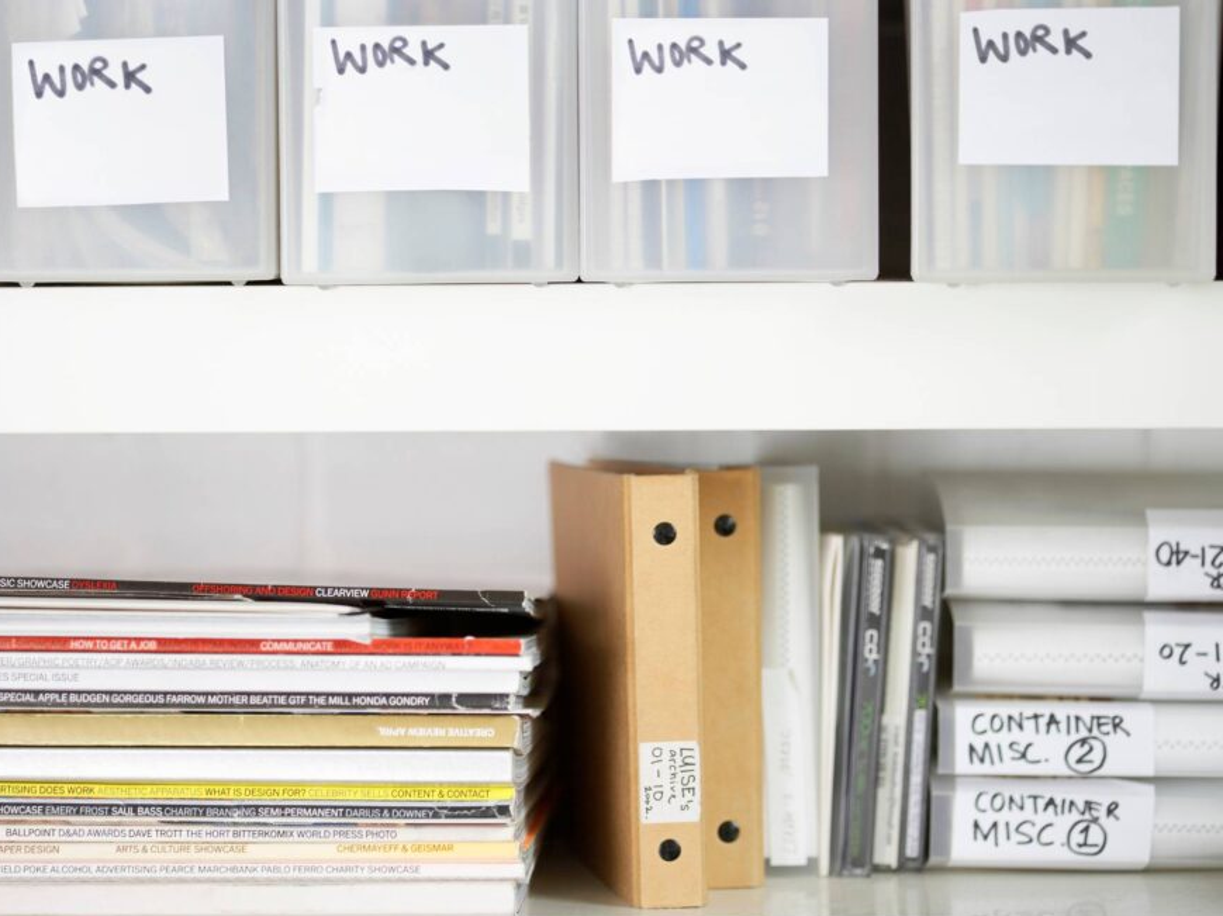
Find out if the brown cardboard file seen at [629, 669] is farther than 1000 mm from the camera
No.
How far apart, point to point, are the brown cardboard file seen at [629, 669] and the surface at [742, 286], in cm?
Around 14.8 cm, point to point.
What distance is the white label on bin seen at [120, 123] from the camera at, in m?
The depth is 0.690 m.
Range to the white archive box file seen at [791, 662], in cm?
About 79.5 cm.
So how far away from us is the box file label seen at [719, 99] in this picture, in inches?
It's 26.8 in away.
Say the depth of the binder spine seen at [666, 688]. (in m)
About 0.741 m from the camera.
